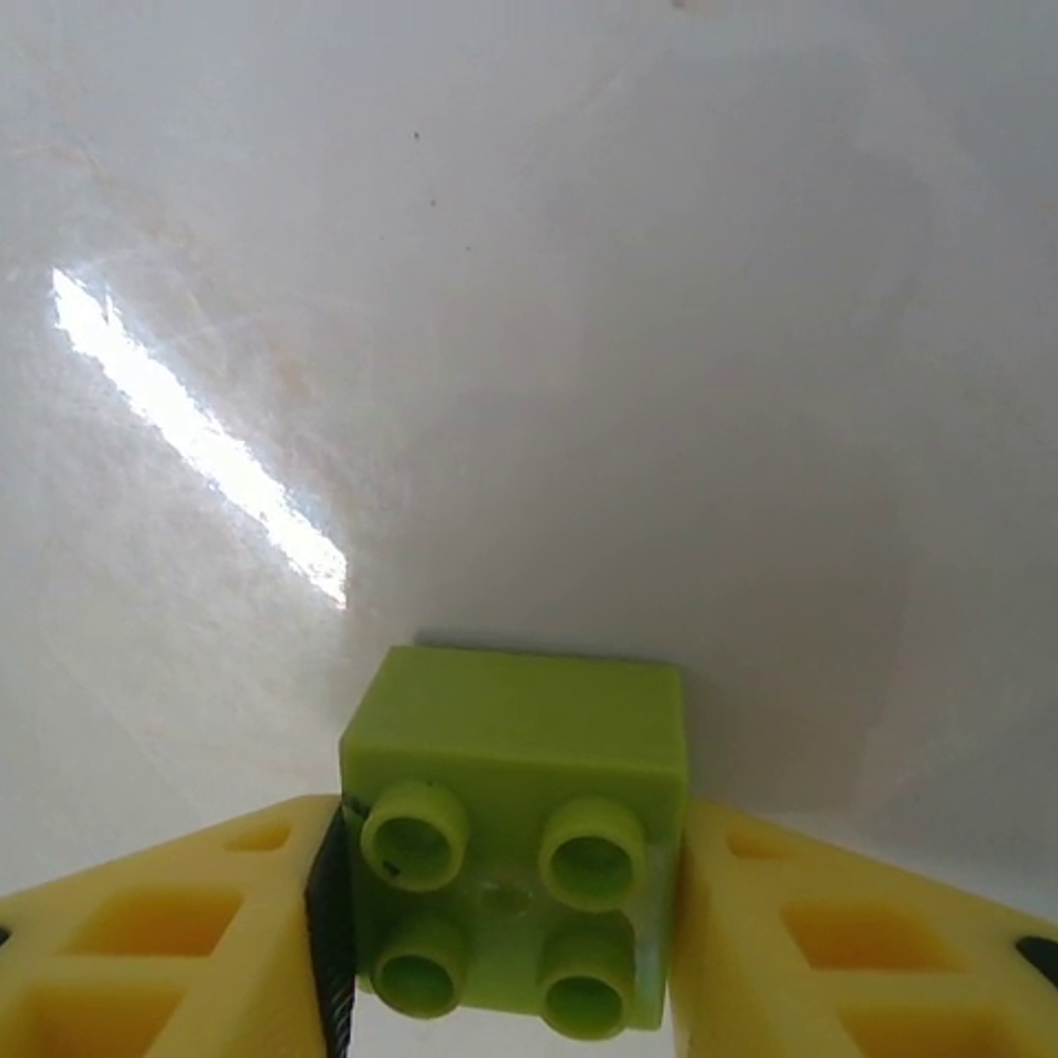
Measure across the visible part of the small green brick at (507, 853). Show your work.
Real span ≈ 3.6 cm
Edges: (497, 1007), (521, 655)
Apparent span = √((521 − 497)² + (1007 − 655)²) = 353 px
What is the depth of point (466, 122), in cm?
7.9
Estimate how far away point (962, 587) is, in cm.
8.5
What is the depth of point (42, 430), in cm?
9.9
